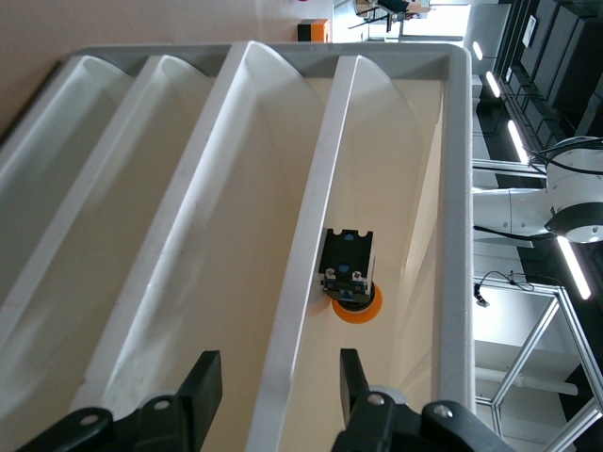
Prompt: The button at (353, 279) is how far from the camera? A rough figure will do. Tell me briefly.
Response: Maybe 21 cm.

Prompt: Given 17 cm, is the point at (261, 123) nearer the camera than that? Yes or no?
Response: No.

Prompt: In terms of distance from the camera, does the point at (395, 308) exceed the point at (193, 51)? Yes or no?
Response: Yes.

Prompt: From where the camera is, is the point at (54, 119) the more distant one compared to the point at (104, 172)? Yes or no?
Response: Yes.

